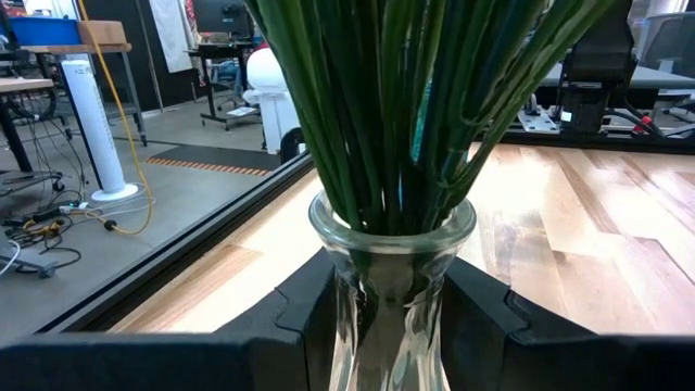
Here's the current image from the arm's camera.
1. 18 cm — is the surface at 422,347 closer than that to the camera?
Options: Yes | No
Yes
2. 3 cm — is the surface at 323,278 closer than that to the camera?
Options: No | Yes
No
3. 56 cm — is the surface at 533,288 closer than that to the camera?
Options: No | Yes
Yes
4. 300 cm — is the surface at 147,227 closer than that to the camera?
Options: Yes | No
Yes
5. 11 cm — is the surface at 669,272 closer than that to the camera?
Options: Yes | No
No
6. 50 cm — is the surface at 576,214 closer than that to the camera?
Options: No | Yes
Yes
